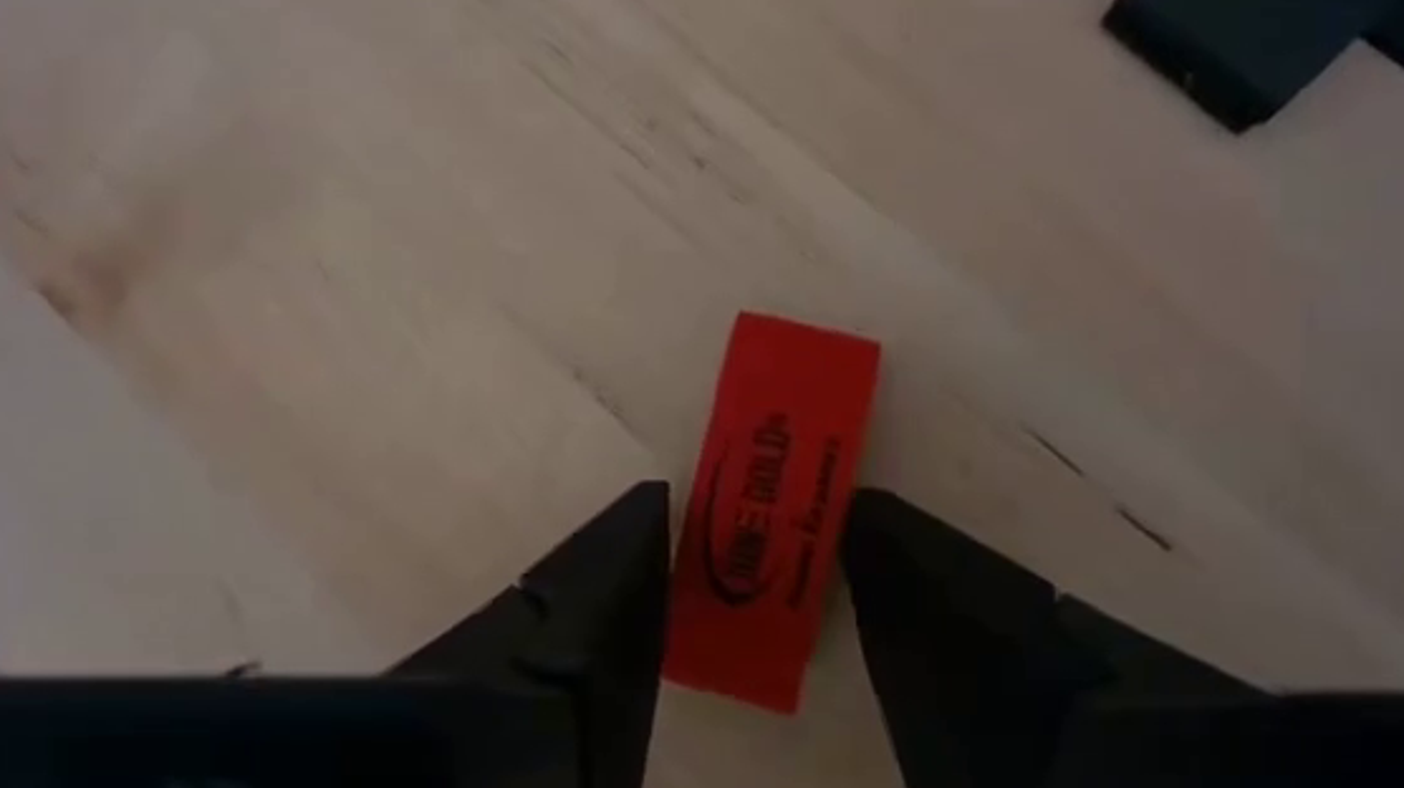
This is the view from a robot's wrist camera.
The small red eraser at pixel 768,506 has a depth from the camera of 100 millimetres.
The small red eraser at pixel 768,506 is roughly 19 millimetres across.
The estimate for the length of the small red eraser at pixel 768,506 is 46 millimetres.
